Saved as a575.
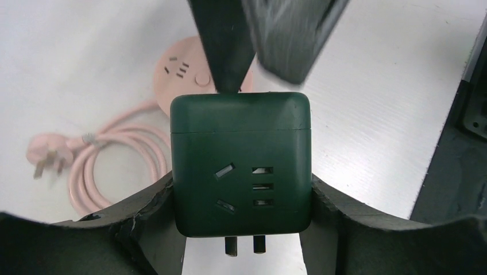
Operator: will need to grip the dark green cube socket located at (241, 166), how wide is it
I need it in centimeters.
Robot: 5.5 cm.
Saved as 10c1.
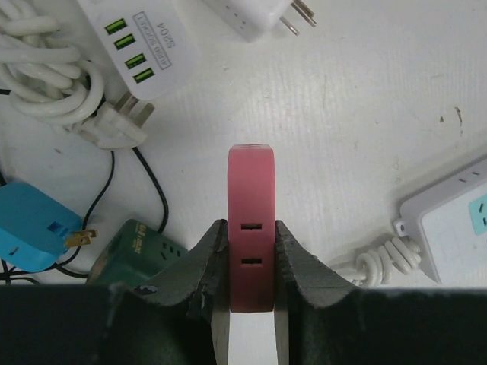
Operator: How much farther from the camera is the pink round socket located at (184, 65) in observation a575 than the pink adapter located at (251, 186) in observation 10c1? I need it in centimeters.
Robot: 16.1 cm.
